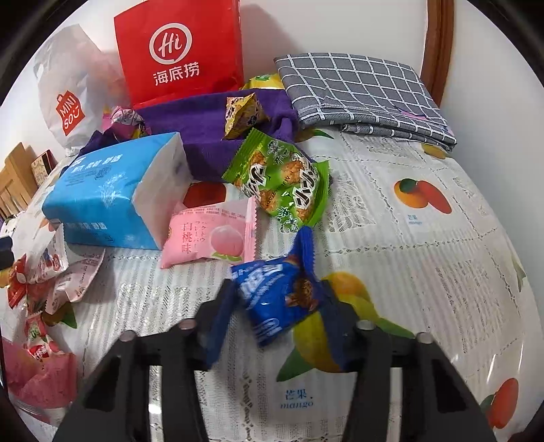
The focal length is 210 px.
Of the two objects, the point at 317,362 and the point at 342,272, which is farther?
the point at 342,272

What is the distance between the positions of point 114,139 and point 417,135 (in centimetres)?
46.5

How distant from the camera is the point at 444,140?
27.2 centimetres

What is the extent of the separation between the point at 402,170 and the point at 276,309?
217mm

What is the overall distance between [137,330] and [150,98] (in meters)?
0.40

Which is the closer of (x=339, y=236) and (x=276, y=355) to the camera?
(x=276, y=355)

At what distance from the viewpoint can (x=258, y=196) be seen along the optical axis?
0.15 m

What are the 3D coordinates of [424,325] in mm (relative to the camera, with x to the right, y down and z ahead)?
(98, 63, 104)

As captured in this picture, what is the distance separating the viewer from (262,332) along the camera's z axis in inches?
4.12

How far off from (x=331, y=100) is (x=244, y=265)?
271 mm

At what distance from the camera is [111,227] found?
0.12 meters

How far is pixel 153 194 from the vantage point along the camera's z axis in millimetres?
127

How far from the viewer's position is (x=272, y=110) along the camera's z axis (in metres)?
0.28

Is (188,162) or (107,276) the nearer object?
(107,276)

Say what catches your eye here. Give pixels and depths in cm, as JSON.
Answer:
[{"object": "blue cookie packet", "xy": [279, 293], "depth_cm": 11.0}, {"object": "folded grey checked cloth", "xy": [364, 92], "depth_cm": 29.2}, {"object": "green biscuit packet", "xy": [284, 185], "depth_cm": 14.3}, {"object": "pink peach packet", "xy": [208, 238], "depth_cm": 12.7}]

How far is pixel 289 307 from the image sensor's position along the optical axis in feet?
0.36

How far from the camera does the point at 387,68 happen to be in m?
0.30

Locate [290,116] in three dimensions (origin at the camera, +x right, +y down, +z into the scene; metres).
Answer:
(0.016, -0.126, 0.207)
